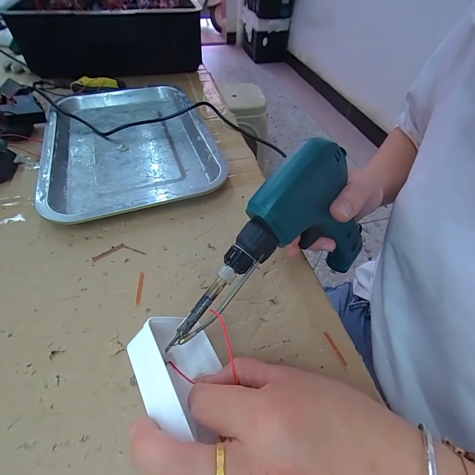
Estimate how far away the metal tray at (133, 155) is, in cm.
37.4
